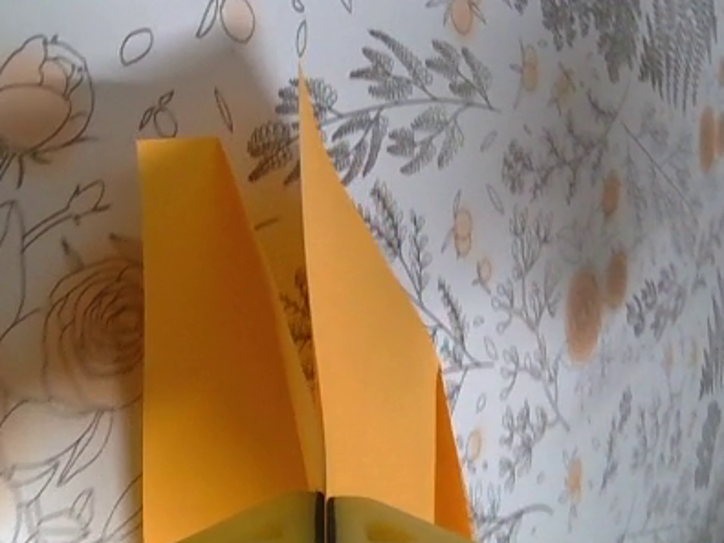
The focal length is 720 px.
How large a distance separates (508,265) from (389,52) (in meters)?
0.090

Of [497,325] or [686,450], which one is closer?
[497,325]

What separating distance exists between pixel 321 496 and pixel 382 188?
10.5 cm

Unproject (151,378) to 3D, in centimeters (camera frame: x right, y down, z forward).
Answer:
(-3.7, 1.9, 12.3)

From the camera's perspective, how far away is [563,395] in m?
0.284

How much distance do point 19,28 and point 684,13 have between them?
382mm

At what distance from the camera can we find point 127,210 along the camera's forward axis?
0.120 meters

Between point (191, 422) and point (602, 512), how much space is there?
0.850ft

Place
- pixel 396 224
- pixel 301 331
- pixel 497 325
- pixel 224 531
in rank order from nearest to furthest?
pixel 224 531, pixel 301 331, pixel 396 224, pixel 497 325

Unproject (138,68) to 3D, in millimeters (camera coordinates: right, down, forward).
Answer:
(-39, -35, 121)

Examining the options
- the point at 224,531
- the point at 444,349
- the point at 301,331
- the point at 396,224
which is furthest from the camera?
the point at 444,349

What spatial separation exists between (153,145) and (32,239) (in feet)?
0.090

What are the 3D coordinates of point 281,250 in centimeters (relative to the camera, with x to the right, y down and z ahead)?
(-1.7, -0.4, 15.2)

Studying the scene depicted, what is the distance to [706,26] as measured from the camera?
0.432m

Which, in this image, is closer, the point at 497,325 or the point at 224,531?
the point at 224,531

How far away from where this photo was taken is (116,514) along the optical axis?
0.122 meters

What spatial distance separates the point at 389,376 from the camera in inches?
6.29

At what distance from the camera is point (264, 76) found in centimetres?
14.5

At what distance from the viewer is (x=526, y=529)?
263mm

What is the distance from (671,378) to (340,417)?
0.330 m

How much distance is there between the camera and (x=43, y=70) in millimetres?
107

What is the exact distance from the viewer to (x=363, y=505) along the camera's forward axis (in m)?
0.086

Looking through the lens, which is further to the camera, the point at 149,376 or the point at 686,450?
the point at 686,450
